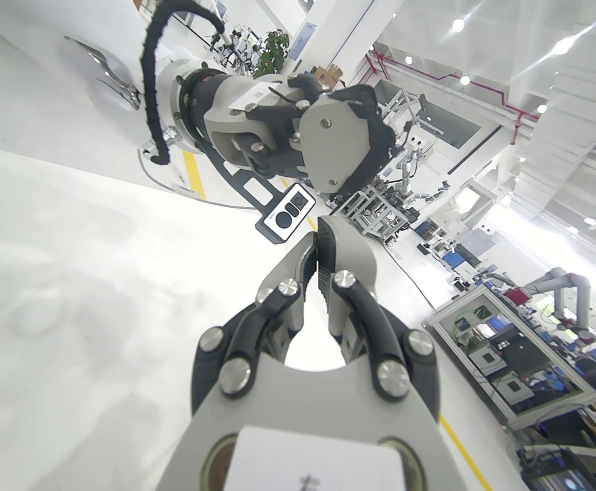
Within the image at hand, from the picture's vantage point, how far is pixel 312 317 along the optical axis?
0.49 meters

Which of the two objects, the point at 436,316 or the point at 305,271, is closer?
the point at 305,271

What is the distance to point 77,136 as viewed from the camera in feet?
4.18

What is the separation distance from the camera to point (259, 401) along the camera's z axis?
0.05m

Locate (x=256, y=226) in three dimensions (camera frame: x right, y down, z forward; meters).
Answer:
(-0.066, -0.004, 0.230)

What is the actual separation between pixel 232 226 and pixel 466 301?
3133 millimetres

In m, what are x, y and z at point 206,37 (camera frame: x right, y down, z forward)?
(-2.864, -5.024, 5.419)

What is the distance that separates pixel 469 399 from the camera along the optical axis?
2153 mm

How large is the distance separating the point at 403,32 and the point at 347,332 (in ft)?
24.43

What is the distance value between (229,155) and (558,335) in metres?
4.06

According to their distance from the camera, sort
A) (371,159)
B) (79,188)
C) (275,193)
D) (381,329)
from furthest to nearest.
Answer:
(79,188), (275,193), (371,159), (381,329)

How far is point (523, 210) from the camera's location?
552.3 centimetres

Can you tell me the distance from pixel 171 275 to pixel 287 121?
34.4 centimetres

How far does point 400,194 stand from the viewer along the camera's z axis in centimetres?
399.5

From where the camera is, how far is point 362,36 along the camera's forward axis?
172.52 inches

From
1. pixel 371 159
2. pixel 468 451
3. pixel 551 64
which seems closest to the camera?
pixel 371 159

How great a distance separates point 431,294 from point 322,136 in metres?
5.06

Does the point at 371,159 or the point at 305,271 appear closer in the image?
the point at 305,271

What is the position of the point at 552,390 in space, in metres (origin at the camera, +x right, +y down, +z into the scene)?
(2.431, 1.655, 2.104)

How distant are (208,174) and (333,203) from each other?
273.1 centimetres

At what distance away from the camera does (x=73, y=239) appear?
0.28m

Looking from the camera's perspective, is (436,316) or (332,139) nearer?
(332,139)

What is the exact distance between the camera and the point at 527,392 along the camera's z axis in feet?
7.15
